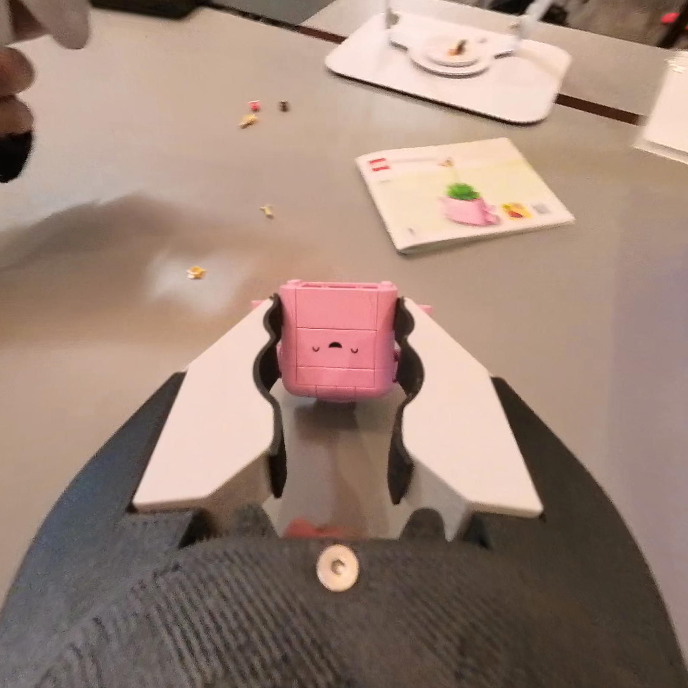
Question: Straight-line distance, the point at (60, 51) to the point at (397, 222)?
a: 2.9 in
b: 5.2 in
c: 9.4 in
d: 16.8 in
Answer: d

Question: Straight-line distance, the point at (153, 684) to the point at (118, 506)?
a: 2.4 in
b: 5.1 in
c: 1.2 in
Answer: c

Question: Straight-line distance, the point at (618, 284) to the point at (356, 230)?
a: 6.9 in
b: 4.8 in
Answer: a

